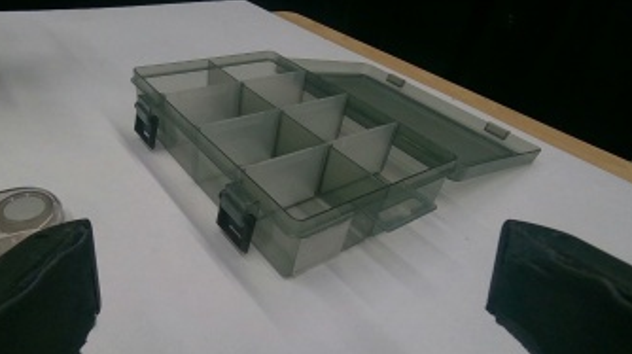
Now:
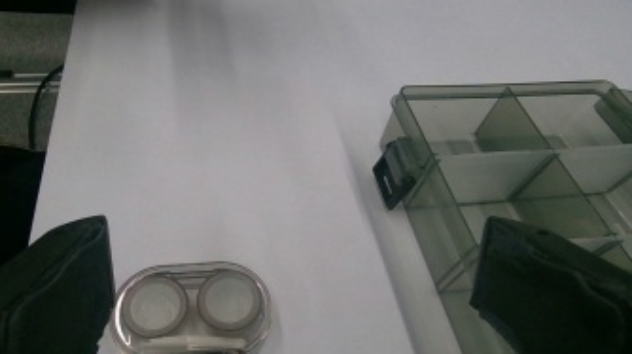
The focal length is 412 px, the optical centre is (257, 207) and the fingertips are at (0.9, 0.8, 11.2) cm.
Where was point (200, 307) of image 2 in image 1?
out of view
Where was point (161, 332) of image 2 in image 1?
out of view
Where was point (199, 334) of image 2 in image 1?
out of view
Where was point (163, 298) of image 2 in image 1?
out of view
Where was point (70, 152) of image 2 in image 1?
out of view
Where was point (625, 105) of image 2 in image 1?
[293, 66]
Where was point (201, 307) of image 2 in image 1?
out of view
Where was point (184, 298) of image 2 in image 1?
out of view
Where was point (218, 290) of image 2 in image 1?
[14, 205]
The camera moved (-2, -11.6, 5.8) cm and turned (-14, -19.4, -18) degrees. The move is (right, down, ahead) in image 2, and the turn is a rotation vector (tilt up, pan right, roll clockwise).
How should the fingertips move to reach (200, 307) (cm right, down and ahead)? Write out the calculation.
In image 1: out of view, so can't triangulate
Depth by eye ≈ 16.5 cm
Right of the camera = (x − centre x) × depth / focal length = (200 − 257) × 16.5 / 412 = -2.3 cm
Down from the camera = (y − centre y) × depth / focal length = (307 − 207) × 16.5 / 412 = 4.0 cm
Offset = (right, down, depth) − fingertips = (-2.3, 4.0, 16.5) − (0.9, 0.8, 11.2) = (-3.2, 3.2, 5.3) cm
Between the fingers? no
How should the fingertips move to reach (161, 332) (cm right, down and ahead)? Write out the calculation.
In image 1: out of view, so can't triangulate
Depth by eye ≈ 15.8 cm
Right of the camera = (x − centre x) × depth / focal length = (161 − 257) × 15.8 / 412 = -3.7 cm
Down from the camera = (y − centre y) × depth / focal length = (332 − 207) × 15.8 / 412 = 4.8 cm
Offset = (right, down, depth) − fingertips = (-3.7, 4.8, 15.8) − (0.9, 0.8, 11.2) = (-4.6, 4.0, 4.6) cm
Between the fingers? no
